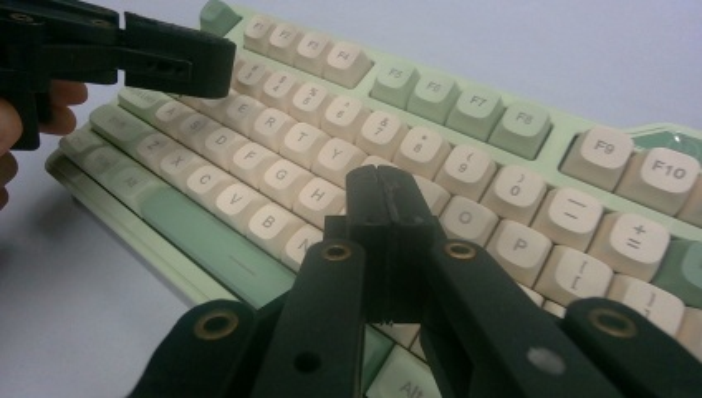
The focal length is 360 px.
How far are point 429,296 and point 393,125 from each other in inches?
3.35

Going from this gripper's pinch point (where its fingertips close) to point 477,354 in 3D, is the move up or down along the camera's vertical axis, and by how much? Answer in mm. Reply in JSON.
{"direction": "down", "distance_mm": 17}

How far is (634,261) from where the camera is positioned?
0.108 metres

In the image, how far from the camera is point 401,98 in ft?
0.512

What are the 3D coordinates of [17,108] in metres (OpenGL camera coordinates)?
(-0.109, 0.030, -0.118)

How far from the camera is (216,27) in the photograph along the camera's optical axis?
206mm

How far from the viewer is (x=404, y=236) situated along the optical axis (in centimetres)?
7.4

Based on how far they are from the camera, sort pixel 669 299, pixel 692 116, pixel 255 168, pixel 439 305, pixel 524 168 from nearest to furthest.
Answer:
pixel 439 305
pixel 669 299
pixel 524 168
pixel 255 168
pixel 692 116

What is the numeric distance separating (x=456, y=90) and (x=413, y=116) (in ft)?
0.067

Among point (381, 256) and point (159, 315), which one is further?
point (159, 315)

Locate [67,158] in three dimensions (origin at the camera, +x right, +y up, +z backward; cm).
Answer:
(-14.2, 2.0, -17.9)

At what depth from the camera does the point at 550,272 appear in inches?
4.43

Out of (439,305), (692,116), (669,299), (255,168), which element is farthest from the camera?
(692,116)

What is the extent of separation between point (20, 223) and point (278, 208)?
0.155 m

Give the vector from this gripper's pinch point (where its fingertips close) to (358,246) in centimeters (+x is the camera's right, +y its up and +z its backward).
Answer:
(-0.7, -0.3, 3.8)

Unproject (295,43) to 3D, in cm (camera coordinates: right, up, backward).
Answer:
(-2.8, 7.8, -18.1)

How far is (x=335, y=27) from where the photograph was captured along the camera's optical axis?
0.812 feet

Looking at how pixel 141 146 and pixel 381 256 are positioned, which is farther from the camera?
pixel 141 146

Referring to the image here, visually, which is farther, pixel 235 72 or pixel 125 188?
pixel 235 72

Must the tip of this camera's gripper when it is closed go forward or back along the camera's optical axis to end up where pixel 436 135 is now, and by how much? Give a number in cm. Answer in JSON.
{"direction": "forward", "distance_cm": 2.7}

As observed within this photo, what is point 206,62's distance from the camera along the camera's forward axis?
5.57 inches

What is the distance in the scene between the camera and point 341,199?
0.450ft

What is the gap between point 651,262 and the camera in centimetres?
10.6

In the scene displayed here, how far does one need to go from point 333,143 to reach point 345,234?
0.074m

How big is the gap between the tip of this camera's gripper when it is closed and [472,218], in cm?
3.5

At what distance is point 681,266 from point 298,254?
0.117 m

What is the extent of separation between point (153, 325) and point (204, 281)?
0.040 metres
